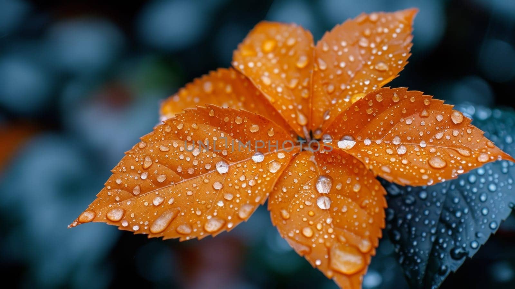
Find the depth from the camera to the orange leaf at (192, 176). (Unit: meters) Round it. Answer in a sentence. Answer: The estimated depth of the orange leaf at (192, 176) from the camera is 0.09 m.
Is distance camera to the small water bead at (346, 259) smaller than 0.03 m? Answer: No
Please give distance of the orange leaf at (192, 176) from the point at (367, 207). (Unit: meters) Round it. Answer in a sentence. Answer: The distance separating the orange leaf at (192, 176) and the point at (367, 207) is roughly 0.05 m.
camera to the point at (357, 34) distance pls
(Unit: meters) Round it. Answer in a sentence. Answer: By my estimate, the point at (357, 34) is 0.11 m from the camera.
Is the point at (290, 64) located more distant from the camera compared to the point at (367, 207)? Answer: Yes
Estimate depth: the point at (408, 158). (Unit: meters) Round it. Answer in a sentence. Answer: The point at (408, 158) has a depth from the camera of 0.09 m.
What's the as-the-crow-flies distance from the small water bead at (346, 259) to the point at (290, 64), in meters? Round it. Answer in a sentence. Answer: The vector from the small water bead at (346, 259) to the point at (290, 64) has a length of 0.06 m.
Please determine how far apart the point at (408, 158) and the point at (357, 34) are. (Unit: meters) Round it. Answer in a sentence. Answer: The estimated distance from the point at (357, 34) to the point at (408, 158) is 0.04 m.
